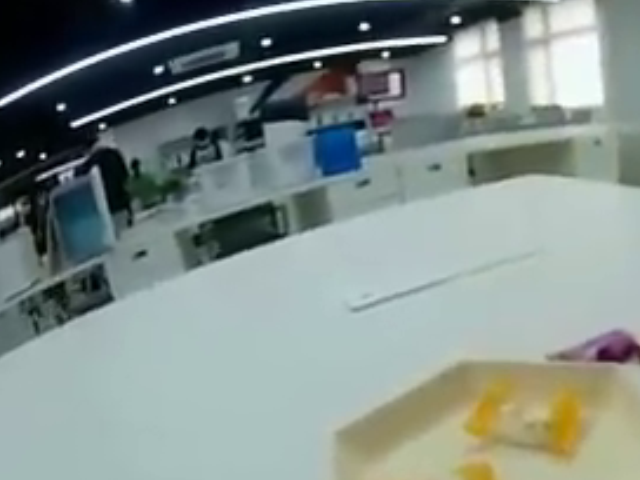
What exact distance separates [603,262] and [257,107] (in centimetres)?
656.7

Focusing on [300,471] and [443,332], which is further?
[443,332]

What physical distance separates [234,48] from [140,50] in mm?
1267

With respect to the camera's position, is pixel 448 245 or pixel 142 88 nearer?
pixel 448 245

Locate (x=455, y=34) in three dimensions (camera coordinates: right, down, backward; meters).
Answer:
(1.589, -2.895, -6.334)

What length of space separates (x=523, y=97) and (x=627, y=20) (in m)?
2.150

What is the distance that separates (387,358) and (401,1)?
640.3 centimetres

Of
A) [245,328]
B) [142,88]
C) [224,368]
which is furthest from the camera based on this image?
[142,88]

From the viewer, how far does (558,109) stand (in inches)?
177.78

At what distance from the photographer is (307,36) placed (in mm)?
6589

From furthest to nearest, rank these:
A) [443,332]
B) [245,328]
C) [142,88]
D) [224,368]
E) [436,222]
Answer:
[142,88]
[436,222]
[245,328]
[224,368]
[443,332]

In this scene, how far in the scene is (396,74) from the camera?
5765mm

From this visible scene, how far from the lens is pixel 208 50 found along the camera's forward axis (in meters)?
6.219

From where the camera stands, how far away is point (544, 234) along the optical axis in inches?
29.01

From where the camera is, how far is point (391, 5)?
6070mm

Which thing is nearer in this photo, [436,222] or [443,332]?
[443,332]

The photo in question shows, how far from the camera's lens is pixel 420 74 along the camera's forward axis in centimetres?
634.5

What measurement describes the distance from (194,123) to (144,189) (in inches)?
58.14

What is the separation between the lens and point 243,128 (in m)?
6.725

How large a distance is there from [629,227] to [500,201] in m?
0.376

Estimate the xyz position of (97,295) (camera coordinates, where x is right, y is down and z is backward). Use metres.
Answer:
(-1.429, 0.243, -2.920)

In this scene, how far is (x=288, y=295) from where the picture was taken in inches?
29.64

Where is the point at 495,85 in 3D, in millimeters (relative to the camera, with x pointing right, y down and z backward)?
(2066, -2055, -5960)
